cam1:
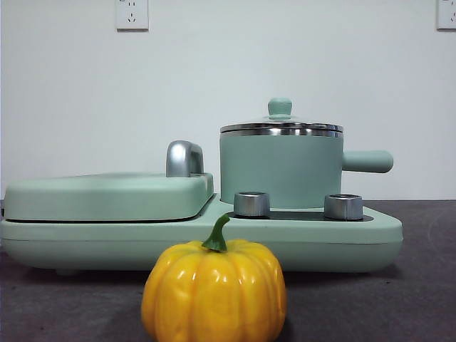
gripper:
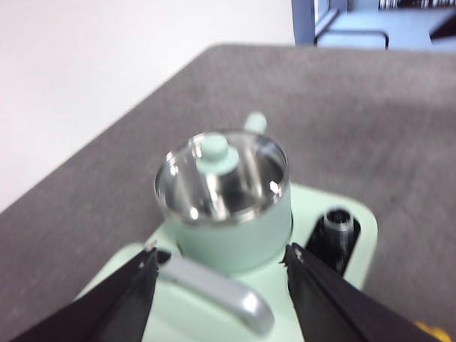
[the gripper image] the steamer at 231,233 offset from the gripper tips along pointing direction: 7.8 inches.
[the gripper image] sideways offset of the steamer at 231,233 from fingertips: 0.3 inches to the right.
